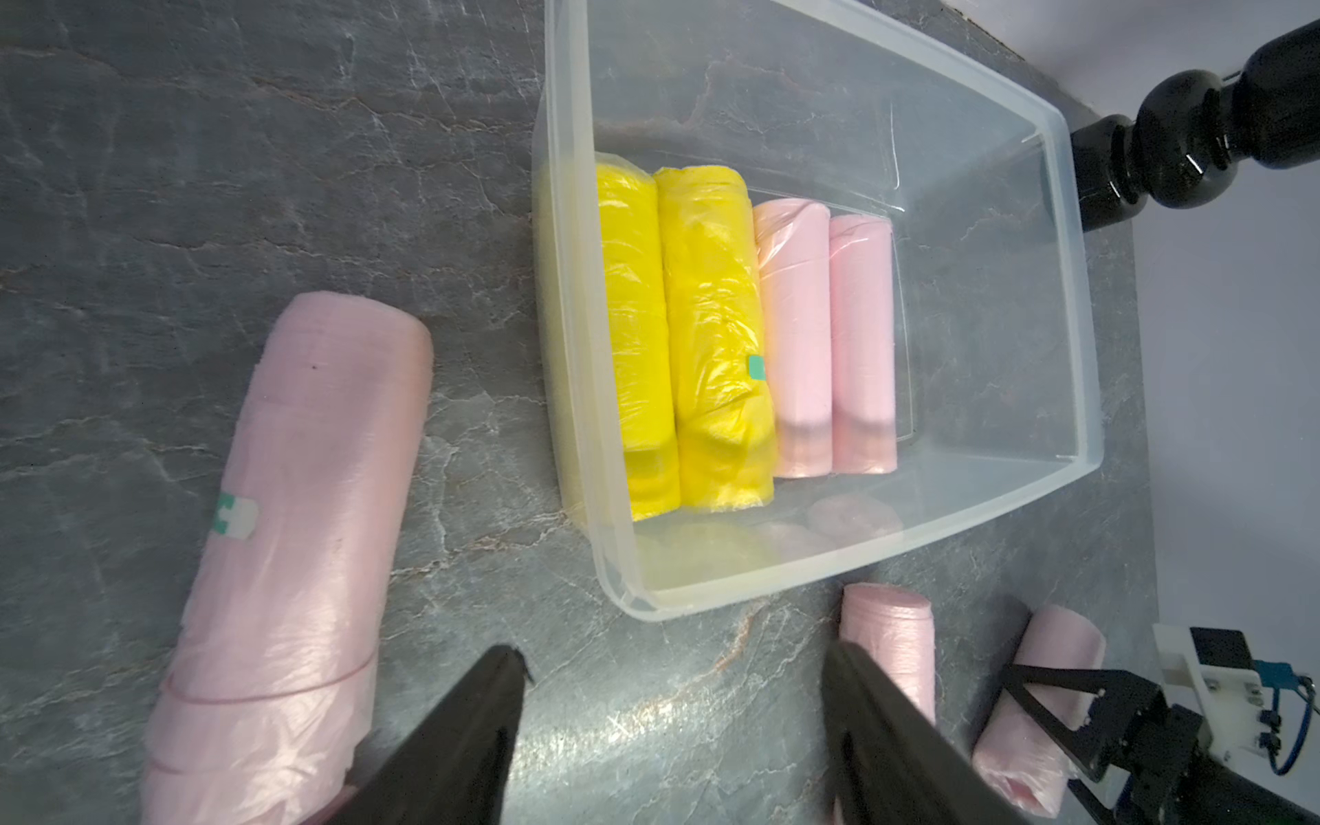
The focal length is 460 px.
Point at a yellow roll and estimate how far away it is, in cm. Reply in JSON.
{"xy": [717, 331], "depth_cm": 19.3}
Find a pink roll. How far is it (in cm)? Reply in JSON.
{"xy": [790, 218], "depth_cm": 22.3}
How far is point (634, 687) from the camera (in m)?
0.224
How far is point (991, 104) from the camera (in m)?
0.245
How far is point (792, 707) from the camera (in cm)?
26.9
